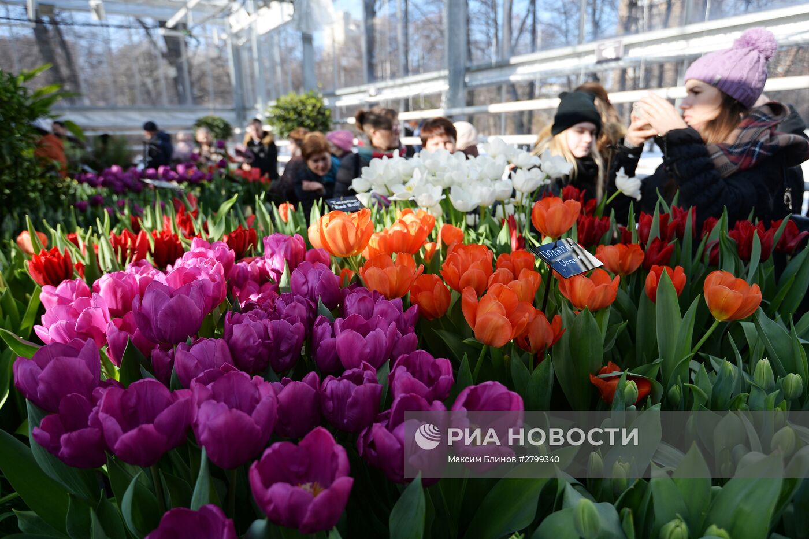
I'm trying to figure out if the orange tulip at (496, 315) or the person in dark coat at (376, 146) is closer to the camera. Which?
The orange tulip.
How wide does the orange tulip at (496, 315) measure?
2.6 inches.
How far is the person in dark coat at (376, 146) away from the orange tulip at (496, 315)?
77.1 inches.
